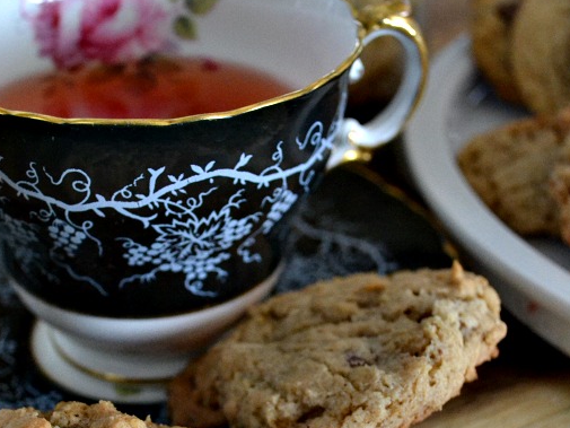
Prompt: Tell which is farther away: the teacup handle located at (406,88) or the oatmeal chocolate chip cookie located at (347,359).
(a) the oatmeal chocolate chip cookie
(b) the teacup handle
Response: (b)

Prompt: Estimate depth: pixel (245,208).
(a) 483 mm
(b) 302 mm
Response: (b)

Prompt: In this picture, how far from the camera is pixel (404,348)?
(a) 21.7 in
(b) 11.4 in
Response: (b)

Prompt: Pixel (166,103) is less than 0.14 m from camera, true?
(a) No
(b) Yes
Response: (a)

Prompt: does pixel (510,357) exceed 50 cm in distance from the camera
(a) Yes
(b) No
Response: (b)

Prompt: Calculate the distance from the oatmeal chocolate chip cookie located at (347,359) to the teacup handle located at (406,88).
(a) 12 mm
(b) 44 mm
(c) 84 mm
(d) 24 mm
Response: (c)

